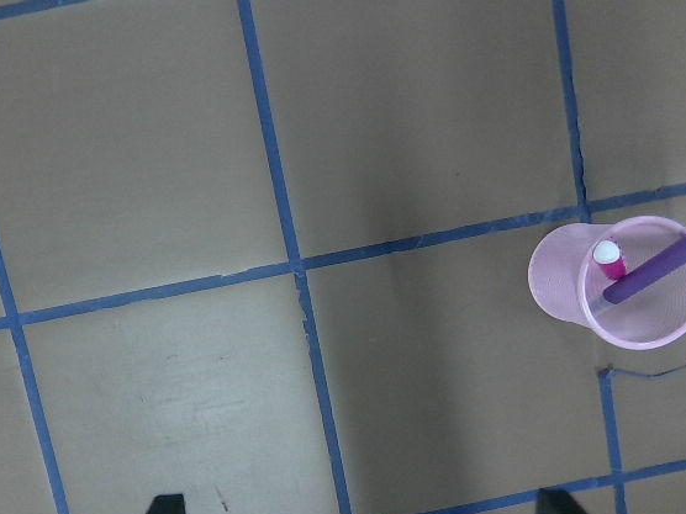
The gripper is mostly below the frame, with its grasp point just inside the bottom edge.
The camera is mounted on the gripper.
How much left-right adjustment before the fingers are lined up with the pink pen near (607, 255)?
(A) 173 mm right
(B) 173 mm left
A
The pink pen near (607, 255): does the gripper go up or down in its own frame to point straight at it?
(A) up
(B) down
A
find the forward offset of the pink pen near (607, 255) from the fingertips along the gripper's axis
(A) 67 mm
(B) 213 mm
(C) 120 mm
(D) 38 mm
B
